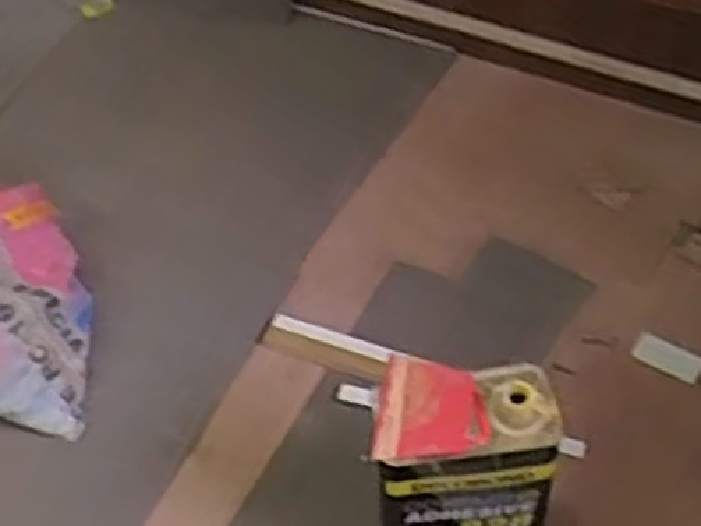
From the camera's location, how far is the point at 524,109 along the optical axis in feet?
4.88

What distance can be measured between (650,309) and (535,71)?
42.9 cm

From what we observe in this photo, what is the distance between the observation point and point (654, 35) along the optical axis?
1.45 meters

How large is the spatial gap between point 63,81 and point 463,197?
2.062 ft

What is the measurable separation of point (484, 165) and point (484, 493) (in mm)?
542

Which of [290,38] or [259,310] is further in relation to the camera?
[290,38]

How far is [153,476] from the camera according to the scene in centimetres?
123.2

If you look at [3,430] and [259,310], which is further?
[259,310]

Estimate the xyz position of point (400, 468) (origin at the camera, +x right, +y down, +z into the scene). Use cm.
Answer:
(4.4, 18.1, 98.2)

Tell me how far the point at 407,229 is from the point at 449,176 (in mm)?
92

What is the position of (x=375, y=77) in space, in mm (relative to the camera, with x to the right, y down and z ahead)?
(38, -279, 1655)

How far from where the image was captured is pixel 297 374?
4.320 feet

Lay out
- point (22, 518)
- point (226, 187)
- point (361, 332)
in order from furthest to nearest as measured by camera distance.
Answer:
point (226, 187) → point (361, 332) → point (22, 518)

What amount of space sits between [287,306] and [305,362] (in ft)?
0.28

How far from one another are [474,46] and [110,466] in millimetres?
789

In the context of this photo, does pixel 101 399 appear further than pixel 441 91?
No

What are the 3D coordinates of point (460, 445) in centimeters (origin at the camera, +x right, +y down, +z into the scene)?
(9.6, 15.9, 96.9)

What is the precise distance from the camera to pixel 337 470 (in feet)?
4.04

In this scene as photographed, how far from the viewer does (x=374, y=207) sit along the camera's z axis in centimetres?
140.9

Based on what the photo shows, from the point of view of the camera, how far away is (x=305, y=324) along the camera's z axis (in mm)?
1331

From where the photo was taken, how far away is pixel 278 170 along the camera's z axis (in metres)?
1.60

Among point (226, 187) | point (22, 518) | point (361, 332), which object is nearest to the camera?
point (22, 518)

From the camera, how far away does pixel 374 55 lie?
1.65 meters
